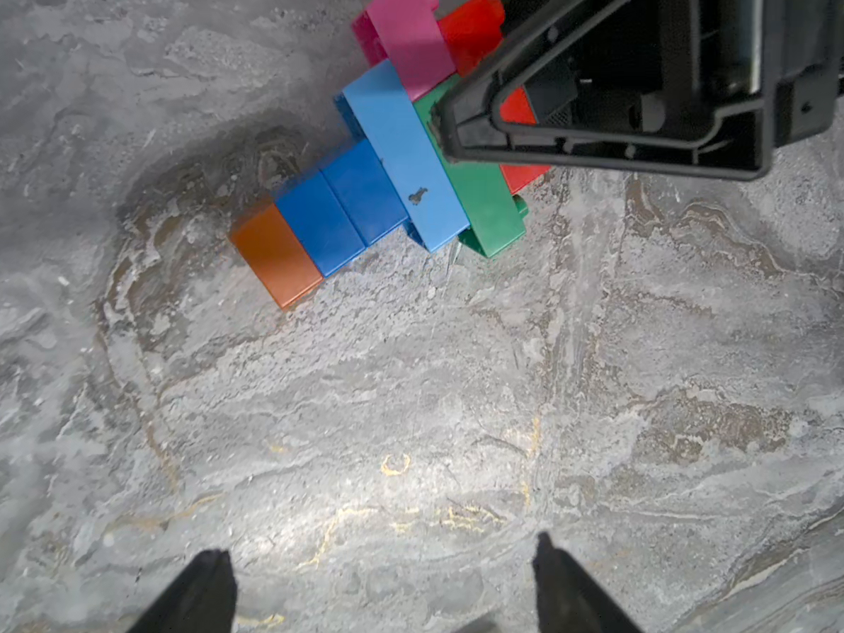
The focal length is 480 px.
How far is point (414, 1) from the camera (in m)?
0.165
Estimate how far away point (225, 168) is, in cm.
19.3
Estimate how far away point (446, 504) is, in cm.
23.7
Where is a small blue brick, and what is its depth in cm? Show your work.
Location: (309, 204)
Endpoints: (298, 239), (344, 210)
Span in the image = √((344 − 298)² + (239 − 210)²) = 54 px
Physical span ≈ 1.9 cm
Distance from the camera = focal length × physical span ÷ span in the image = 480 × 1.9 ÷ 54 = 16.9 cm
